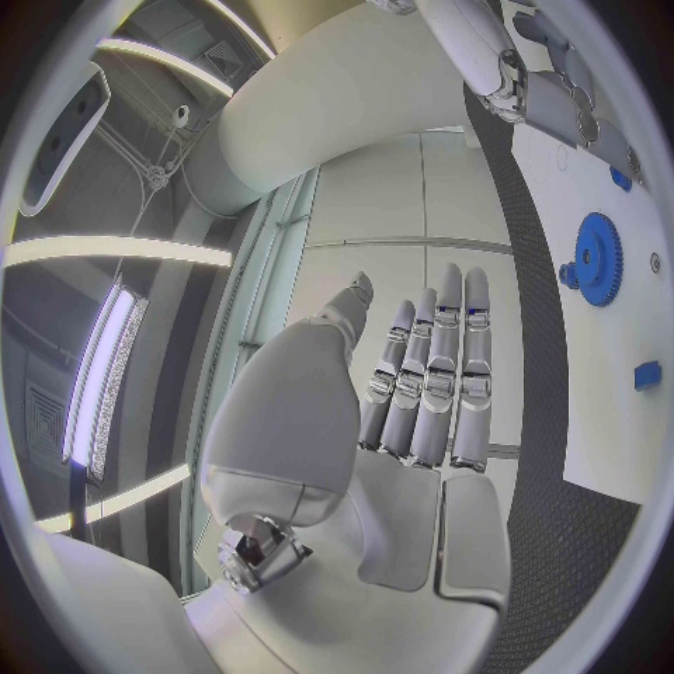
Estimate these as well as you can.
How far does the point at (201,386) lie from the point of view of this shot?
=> 128.3 cm.
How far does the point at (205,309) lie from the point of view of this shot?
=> 145.4 cm.
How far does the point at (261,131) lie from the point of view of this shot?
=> 98.6 cm.
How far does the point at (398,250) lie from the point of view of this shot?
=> 112.3 cm.
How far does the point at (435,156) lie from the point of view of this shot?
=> 118.2 cm.
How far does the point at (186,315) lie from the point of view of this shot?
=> 139.3 cm.
